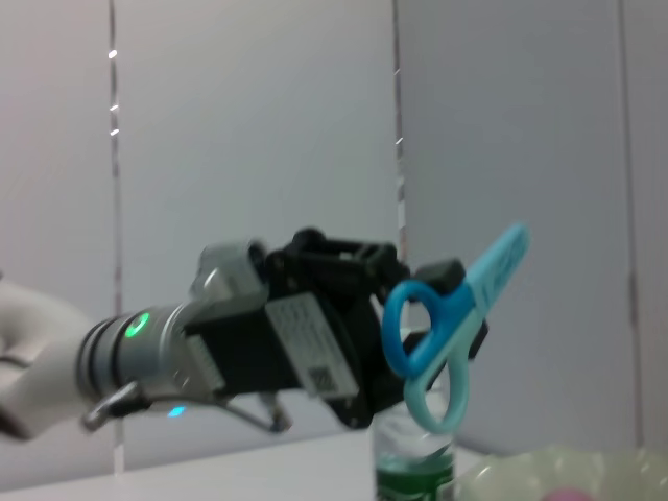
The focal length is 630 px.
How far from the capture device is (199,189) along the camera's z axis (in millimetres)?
828

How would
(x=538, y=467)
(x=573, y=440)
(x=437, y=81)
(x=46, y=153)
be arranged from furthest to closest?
(x=437, y=81)
(x=46, y=153)
(x=573, y=440)
(x=538, y=467)

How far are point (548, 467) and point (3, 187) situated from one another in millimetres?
652

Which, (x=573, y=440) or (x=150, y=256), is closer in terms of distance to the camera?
(x=573, y=440)

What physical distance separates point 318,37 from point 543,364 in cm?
54.1

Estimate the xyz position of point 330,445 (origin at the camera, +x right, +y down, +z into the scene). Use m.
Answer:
(-0.015, 0.259, 0.849)

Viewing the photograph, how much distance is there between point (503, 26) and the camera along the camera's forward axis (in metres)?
0.738

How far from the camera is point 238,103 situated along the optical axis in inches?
33.58

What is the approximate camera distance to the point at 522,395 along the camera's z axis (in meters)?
0.725

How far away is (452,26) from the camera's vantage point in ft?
2.716

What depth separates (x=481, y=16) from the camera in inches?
30.47

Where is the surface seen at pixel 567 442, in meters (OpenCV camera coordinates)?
(0.235, 0.198, 0.663)

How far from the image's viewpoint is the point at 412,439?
44.4 cm

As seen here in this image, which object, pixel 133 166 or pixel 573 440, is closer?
pixel 573 440

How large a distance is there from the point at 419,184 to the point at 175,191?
1.109 feet

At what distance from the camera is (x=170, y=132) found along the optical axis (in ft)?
2.677

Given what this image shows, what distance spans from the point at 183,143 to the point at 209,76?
9.7 centimetres

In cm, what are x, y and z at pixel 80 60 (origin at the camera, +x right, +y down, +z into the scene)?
(-31.5, -23.3, 77.4)

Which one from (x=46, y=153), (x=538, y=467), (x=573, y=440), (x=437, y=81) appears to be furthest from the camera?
(x=437, y=81)

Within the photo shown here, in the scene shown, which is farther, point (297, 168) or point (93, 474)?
point (297, 168)

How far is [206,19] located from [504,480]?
2.179 feet

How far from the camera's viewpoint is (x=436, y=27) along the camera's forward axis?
0.860m

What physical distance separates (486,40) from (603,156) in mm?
236
